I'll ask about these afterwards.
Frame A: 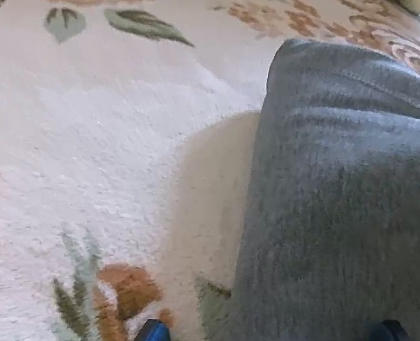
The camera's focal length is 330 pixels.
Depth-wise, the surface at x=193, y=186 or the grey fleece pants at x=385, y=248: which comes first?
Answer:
The grey fleece pants at x=385, y=248
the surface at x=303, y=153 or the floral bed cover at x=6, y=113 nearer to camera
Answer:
The surface at x=303, y=153
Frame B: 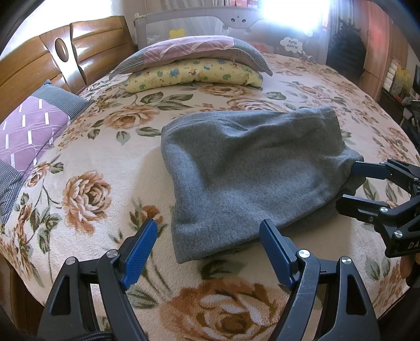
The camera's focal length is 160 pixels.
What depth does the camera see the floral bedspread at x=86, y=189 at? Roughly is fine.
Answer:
243 mm
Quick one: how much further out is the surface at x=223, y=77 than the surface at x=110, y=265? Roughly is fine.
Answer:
400 mm
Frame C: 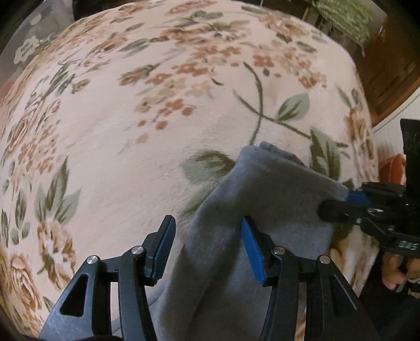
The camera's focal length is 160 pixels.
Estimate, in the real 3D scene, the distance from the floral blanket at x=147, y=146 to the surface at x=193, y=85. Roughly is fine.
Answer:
93 mm
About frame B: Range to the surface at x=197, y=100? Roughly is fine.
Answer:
426 mm
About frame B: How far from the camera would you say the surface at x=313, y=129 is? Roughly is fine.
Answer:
209 mm
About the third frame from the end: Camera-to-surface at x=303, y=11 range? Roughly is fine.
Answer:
309 mm
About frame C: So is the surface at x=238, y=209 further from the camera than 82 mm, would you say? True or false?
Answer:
True
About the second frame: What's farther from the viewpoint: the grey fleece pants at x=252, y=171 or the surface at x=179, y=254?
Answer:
The grey fleece pants at x=252, y=171
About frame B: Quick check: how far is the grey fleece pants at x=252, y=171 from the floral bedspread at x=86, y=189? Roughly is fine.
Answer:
289 mm
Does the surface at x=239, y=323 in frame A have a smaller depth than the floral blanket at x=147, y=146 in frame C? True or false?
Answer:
True
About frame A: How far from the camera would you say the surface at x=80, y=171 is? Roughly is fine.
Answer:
157 mm
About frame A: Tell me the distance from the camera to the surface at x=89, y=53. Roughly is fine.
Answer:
216 mm
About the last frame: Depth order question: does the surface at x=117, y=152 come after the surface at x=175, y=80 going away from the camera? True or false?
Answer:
False
